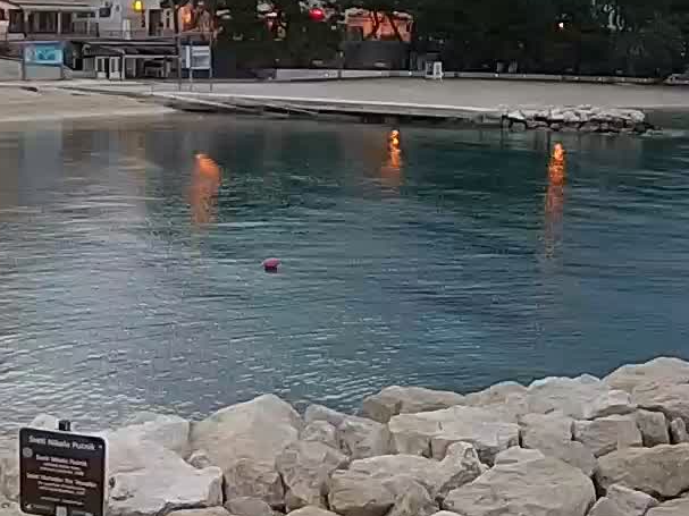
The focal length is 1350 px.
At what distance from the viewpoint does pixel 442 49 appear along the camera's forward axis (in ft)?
244

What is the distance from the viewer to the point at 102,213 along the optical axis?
1015 inches

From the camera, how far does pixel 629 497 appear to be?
27.3 ft

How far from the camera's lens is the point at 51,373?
553 inches

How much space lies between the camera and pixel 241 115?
5125 centimetres

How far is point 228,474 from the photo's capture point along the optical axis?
818 cm

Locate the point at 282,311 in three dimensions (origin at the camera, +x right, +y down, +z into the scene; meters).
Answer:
(-0.85, 0.70, 18.08)

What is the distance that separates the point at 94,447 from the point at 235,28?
6134 centimetres

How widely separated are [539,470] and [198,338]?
27.4 ft

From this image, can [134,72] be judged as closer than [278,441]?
No

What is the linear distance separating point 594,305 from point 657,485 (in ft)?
36.2

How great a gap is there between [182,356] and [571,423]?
19.8ft

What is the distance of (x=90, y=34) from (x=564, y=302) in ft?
187

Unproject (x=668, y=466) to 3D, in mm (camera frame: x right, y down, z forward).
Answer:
(1998, 1302, 9004)

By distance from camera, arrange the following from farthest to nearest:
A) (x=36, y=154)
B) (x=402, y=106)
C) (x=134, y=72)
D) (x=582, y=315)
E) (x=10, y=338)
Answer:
(x=134, y=72) > (x=402, y=106) > (x=36, y=154) > (x=582, y=315) > (x=10, y=338)

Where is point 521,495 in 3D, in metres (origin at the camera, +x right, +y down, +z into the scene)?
(0.96, 1.31, 7.85)

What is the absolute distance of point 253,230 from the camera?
2489 centimetres

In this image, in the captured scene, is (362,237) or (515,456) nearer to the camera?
(515,456)

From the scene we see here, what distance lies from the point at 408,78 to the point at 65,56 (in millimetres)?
17832

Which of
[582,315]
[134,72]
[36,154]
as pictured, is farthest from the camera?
[134,72]

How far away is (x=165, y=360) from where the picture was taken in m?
15.1

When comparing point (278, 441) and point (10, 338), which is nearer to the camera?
point (278, 441)

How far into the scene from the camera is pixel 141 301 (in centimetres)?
1804
